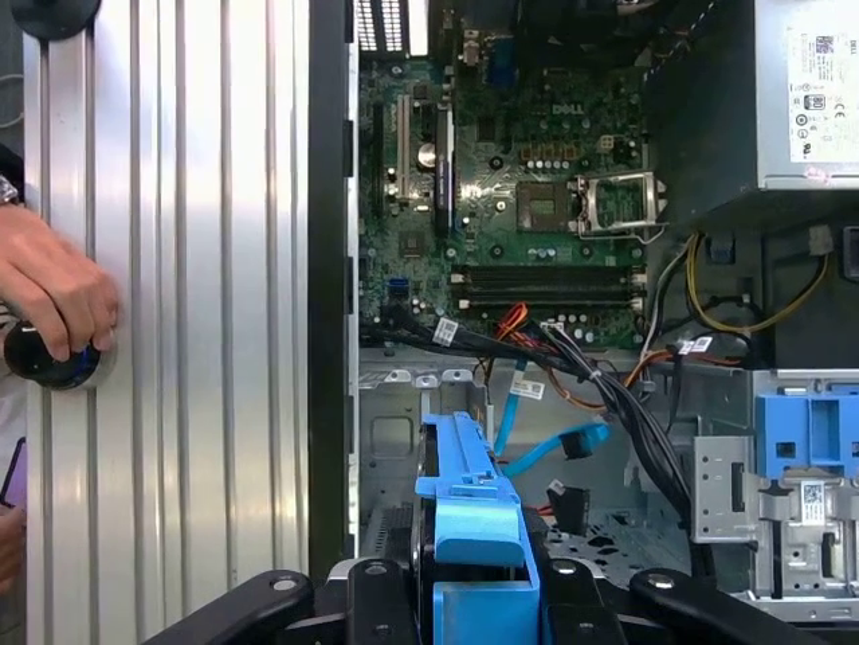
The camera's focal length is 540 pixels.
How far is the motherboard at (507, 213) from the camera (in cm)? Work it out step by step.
Real size ≈ 21.1 cm
Edges: (507, 309), (509, 38)
Size in pixels = √((509 - 507)² + (309 - 38)²) = 271 px
Depth = focal length × real size / size in pixels = 540 × 21.1 / 271 = 42.0 cm
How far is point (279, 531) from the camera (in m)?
0.463
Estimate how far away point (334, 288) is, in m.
0.288
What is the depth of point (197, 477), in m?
0.460
